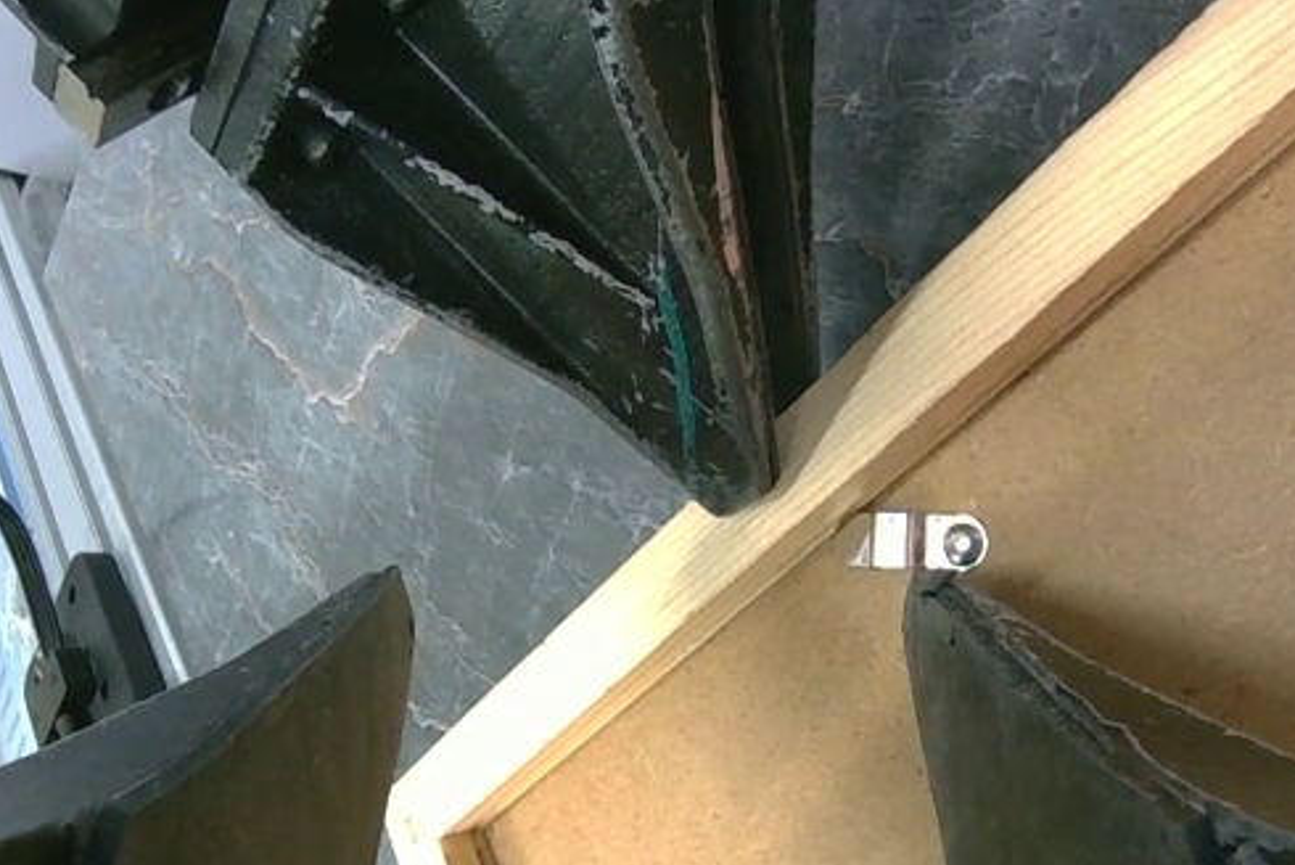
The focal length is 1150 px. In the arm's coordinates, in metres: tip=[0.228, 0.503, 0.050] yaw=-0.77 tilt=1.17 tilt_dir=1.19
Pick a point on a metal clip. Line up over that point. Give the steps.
Metal clip: pixel (910, 540)
Going straight down, the gripper lands at: (785, 598)
Offset right in the picture ≈ 0.023 m
Offset up in the picture ≈ 0.008 m
Picture right, in the arm's axes = (cos(yaw), sin(yaw)) = (cos(-0.77), sin(-0.77)) = (0.718, -0.696)
Picture up, in the arm's axes = (-sin(yaw), cos(yaw)) = (0.696, 0.718)
Move = offset right × picture right + offset up × picture up = 0.023 × (0.718, -0.696) + 0.008 × (0.696, 0.718) = (0.022, -0.010) m
New position = tip + move = (0.228, 0.503) + (0.022, -0.010) = (0.250, 0.493) m
Length of the move = √(0.022² + (-0.010)²) = 0.024 m
Already lined up (within 0.02 m)? 0.024 ≥ 0.02, so no
